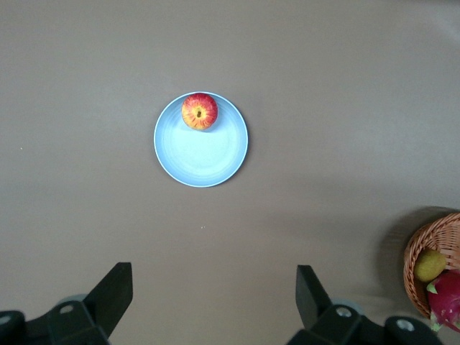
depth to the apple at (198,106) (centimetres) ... 54.1
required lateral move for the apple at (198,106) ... left
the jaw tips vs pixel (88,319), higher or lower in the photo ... higher
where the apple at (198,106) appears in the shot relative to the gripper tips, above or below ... above
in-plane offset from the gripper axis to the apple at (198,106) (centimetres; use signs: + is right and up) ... -5.5, 16.3
